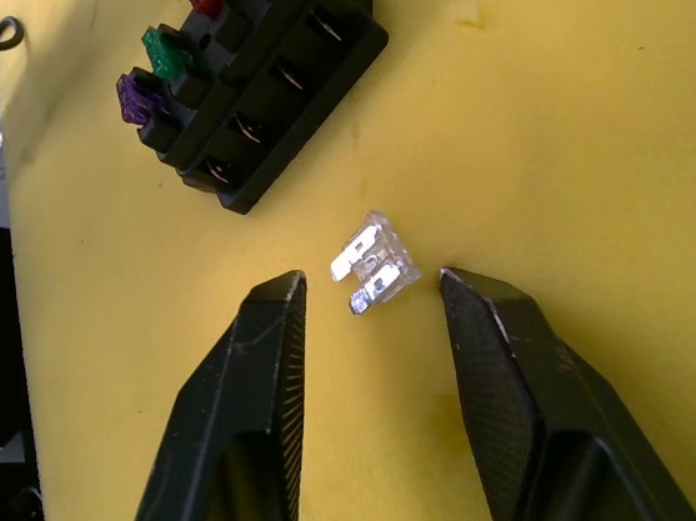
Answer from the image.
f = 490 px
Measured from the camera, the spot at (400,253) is 110 mm away.
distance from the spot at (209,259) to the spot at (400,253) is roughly 73 mm
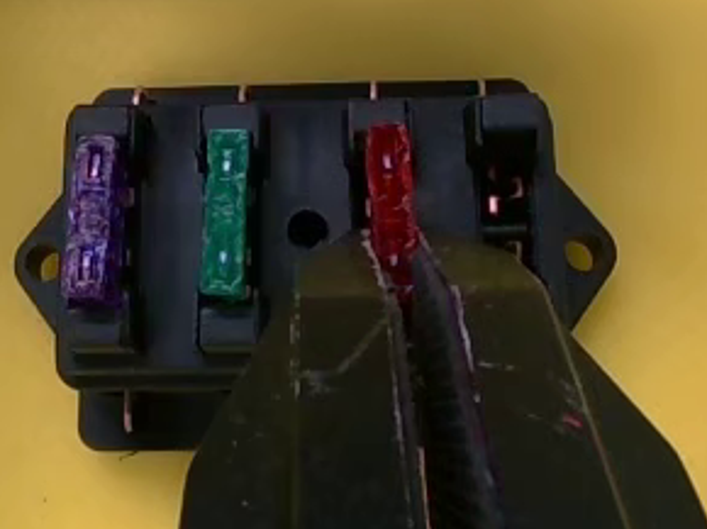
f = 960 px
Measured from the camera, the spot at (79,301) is 116 mm away.
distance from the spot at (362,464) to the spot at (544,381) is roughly 15 mm
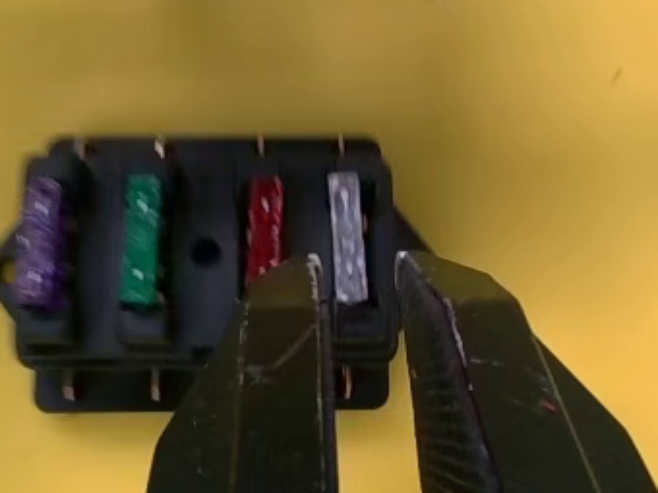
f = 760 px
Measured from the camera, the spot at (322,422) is 64 mm away.
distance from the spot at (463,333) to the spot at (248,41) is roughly 97 mm
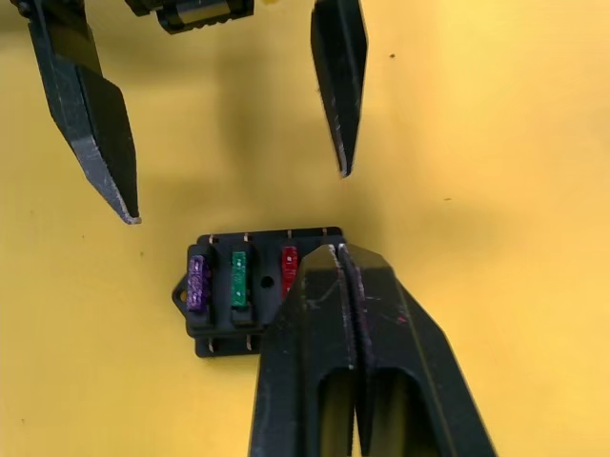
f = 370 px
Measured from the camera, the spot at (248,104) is 186 mm away.
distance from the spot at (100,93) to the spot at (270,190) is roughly 78 mm
